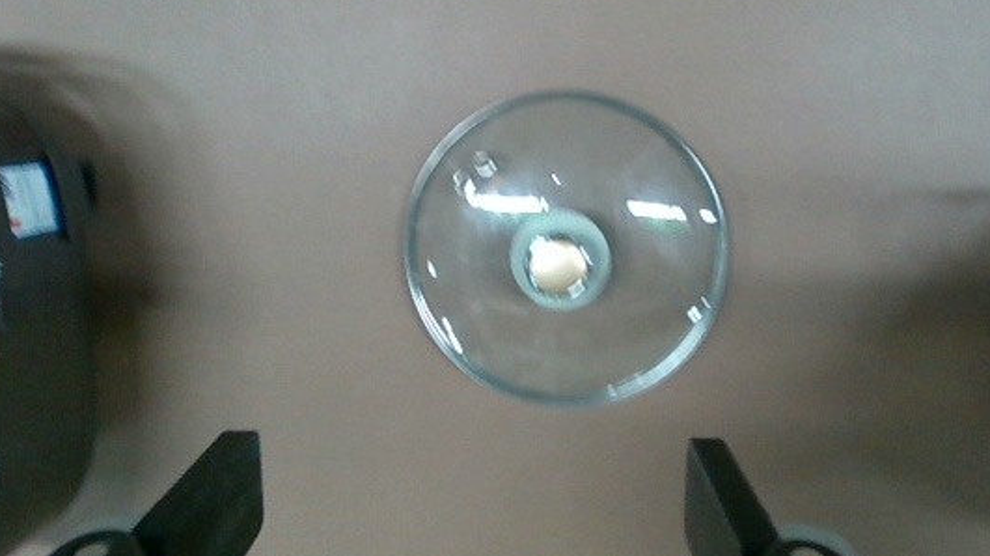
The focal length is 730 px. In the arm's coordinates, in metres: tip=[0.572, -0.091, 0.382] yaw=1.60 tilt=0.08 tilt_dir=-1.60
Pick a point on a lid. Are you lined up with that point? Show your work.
Lid: pixel (565, 222)
Where the gripper would land: (545, 255)
Gap right in the image ≈ 0.014 m
Gap up in the image ≈ 0.021 m
Image right, in the arm's axes = (cos(yaw), sin(yaw)) = (cos(1.60), sin(1.60)) = (-0.029, 1.000)
Image up, in the arm's axes = (-sin(yaw), cos(yaw)) = (-1.000, -0.029)
Move = gap right × image right + gap up × image up = 0.014 × (-0.029, 1.000) + 0.021 × (-1.000, -0.029) = (-0.021, 0.013) m
New position = tip + move = (0.572, -0.091) + (-0.021, 0.013) = (0.551, -0.078) m
Length of the move = √((-0.021)² + 0.013²) = 0.025 m
Lined up (within 0.02 m)? 0.025 ≥ 0.02, so no
